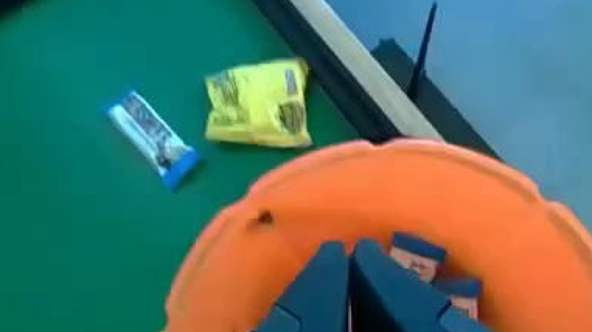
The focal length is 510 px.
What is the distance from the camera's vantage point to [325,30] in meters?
0.379

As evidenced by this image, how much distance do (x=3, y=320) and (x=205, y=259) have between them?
22.6cm

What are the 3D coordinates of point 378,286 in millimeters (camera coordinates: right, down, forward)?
(13, 19, 78)

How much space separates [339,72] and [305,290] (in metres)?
0.301

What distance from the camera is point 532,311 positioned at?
241 mm

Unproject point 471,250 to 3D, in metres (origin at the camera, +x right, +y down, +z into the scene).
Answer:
(0.098, 0.047, 0.277)

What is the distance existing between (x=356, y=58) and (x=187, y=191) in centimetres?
15.7

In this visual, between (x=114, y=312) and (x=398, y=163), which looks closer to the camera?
(x=398, y=163)

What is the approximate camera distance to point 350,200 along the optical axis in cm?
25.9

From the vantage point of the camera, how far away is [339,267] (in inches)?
3.39

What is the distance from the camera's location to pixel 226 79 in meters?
0.368

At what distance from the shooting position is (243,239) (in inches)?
8.98

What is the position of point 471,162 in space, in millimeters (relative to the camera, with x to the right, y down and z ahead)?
(72, -2, 204)

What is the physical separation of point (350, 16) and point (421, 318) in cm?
144.4

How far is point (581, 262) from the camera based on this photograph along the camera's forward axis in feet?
0.630

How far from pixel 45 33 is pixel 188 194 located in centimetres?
20.6

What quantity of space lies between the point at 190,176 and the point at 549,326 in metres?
0.248

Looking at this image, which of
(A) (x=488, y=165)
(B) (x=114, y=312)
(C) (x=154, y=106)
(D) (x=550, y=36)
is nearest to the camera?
(A) (x=488, y=165)

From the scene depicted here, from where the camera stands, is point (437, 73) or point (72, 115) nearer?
point (72, 115)

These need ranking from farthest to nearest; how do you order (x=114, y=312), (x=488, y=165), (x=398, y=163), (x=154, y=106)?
(x=154, y=106) > (x=114, y=312) > (x=398, y=163) > (x=488, y=165)

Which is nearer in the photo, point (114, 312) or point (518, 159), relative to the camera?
point (114, 312)

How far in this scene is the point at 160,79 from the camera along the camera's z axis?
400 mm

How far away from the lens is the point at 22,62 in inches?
16.82
